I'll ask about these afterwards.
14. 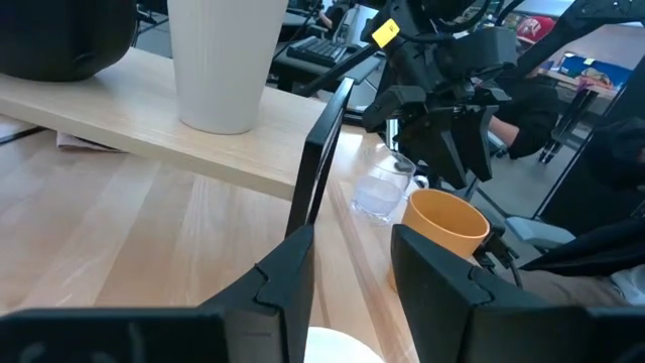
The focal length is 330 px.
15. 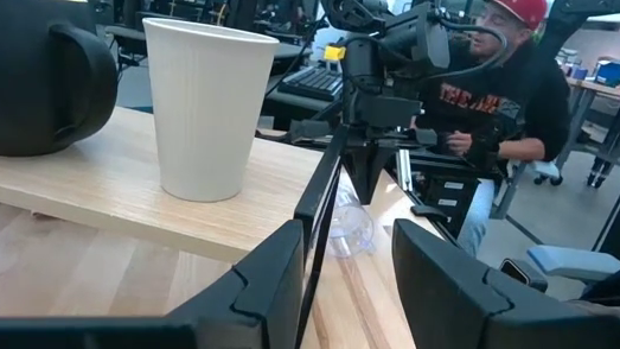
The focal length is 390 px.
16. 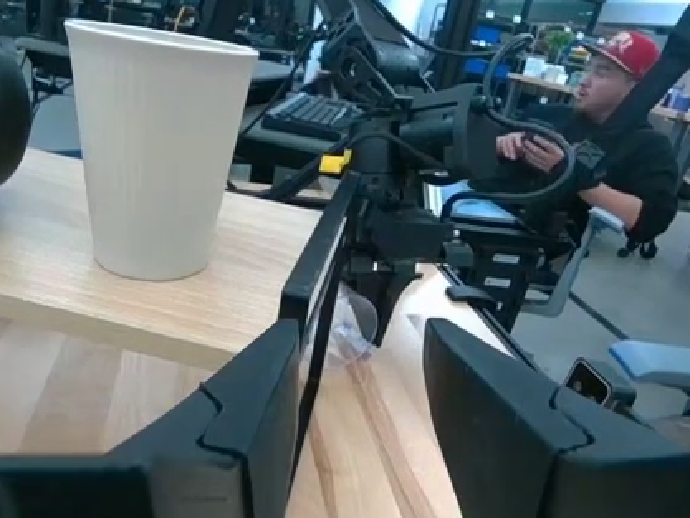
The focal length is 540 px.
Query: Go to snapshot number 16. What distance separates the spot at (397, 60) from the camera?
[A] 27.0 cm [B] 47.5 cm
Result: B
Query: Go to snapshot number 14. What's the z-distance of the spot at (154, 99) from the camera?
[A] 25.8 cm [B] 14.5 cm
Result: A
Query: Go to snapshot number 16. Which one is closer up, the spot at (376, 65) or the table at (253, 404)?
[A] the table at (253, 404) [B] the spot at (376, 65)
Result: A
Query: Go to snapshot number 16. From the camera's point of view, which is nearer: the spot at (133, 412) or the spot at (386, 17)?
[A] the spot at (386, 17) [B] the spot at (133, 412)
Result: B
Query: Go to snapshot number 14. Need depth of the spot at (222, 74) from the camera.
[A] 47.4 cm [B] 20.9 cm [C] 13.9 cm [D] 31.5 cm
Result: B
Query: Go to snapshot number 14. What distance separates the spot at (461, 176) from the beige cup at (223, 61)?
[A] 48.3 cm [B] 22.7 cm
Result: B
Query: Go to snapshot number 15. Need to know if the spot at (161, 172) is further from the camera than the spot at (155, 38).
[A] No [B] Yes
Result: B
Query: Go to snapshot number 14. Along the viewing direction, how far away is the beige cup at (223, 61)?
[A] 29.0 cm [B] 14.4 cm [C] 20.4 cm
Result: C
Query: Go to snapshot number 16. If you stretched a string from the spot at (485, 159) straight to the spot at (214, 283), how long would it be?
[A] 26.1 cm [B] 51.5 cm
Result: A
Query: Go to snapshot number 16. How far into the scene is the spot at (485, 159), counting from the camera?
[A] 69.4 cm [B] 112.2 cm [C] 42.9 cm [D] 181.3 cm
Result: C
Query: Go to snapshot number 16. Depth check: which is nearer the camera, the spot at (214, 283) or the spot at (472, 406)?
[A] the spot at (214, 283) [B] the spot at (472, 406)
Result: B
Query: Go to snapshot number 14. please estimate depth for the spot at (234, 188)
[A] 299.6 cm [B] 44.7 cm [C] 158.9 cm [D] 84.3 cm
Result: B
